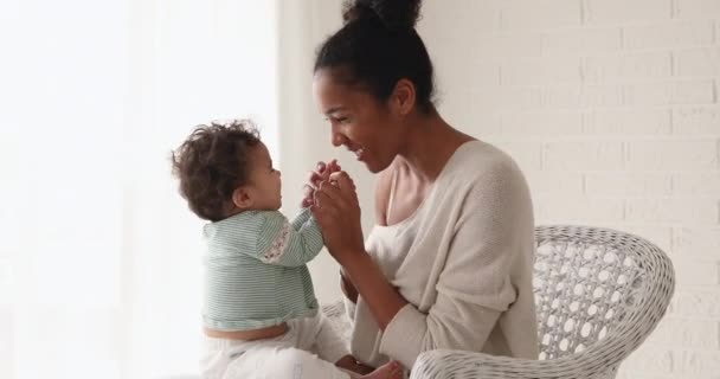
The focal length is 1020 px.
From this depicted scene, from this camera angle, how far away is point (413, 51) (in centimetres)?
181

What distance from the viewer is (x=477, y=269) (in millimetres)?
1676

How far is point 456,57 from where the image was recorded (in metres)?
3.32

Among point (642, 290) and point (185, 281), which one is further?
point (185, 281)

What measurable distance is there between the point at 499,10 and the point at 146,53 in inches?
49.2

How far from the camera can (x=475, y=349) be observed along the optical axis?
5.59 feet

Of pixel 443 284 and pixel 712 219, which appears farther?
pixel 712 219

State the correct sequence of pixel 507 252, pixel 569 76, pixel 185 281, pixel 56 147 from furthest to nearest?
1. pixel 569 76
2. pixel 185 281
3. pixel 56 147
4. pixel 507 252

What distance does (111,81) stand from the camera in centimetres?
235

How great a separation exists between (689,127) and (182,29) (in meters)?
1.46

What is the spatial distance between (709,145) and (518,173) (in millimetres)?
1380

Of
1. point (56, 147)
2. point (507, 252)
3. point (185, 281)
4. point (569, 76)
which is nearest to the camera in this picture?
point (507, 252)

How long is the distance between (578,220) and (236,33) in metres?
1.17

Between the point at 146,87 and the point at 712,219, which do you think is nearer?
the point at 146,87

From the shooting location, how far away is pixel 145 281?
2.50 m

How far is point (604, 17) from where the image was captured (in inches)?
120

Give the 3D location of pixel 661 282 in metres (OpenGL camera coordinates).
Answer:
(0.52, -0.16, -1.77)

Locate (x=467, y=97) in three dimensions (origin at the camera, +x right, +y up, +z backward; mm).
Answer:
(348, 298, -3293)

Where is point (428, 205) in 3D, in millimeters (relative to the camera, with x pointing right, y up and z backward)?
(121, -29, -1811)

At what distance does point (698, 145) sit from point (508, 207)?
4.71 ft

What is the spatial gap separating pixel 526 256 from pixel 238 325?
0.51 metres

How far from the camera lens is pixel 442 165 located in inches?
72.3

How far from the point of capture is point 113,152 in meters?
2.36
